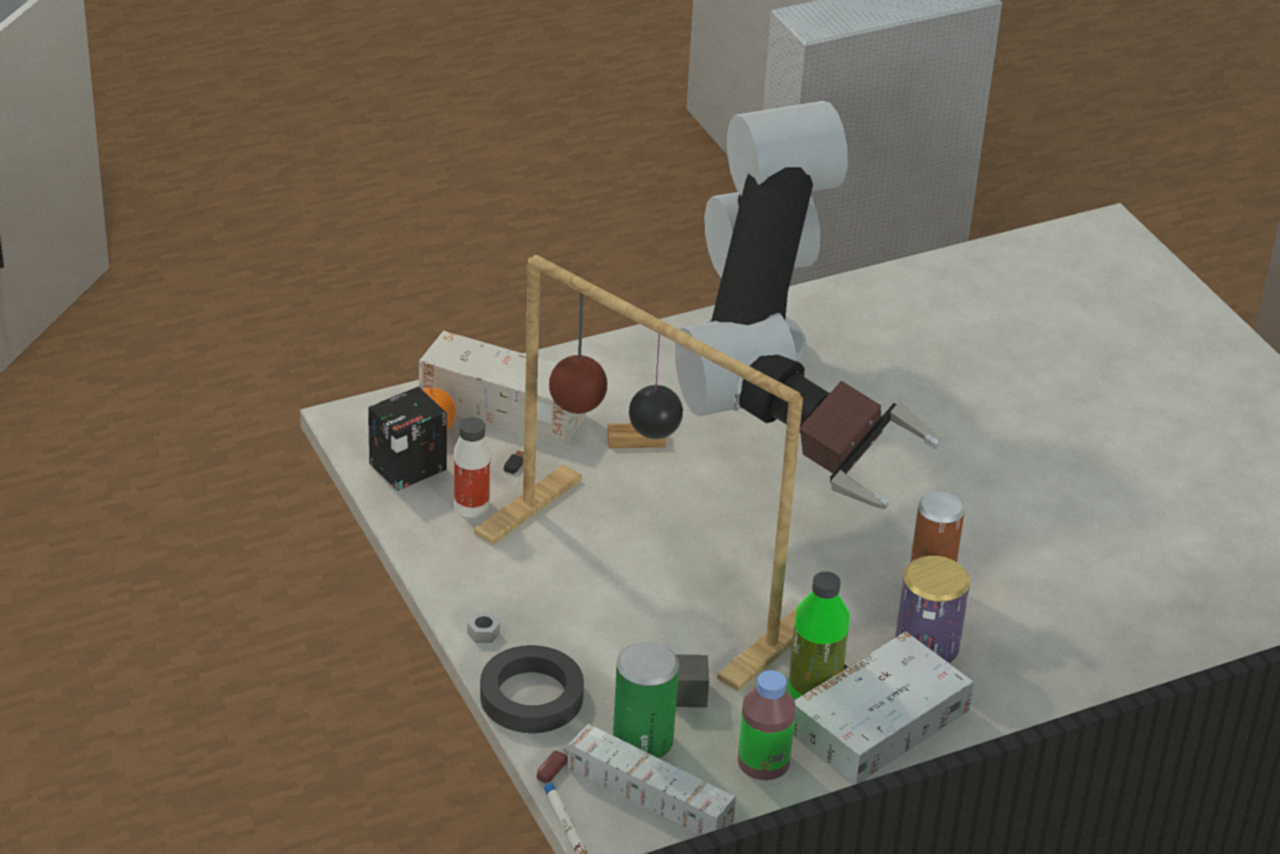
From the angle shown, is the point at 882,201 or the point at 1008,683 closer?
the point at 1008,683

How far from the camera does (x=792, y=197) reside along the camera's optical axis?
10.614 feet

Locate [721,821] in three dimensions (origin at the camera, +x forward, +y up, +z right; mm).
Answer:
(2887, -411, 85)

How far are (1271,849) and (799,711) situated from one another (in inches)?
22.97

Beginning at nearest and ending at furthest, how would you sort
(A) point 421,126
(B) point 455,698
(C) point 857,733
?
1. (C) point 857,733
2. (B) point 455,698
3. (A) point 421,126

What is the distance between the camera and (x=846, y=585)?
3.217 m

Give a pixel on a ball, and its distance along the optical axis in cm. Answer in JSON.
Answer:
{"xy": [578, 384], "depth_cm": 309.2}

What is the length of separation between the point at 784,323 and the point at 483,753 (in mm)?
1202

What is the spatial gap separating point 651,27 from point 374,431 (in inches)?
104.69

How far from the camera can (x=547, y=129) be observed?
17.982 ft

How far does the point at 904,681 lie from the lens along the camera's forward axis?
3030 millimetres

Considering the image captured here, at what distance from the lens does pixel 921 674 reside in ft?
9.972

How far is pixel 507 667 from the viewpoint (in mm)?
3060

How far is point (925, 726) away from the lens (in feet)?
9.874

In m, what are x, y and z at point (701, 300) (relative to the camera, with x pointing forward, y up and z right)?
(5.057, 0.231, 0.112)

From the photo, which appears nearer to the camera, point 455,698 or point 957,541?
point 957,541

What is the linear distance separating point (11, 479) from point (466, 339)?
142.4 centimetres

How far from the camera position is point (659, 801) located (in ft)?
9.547
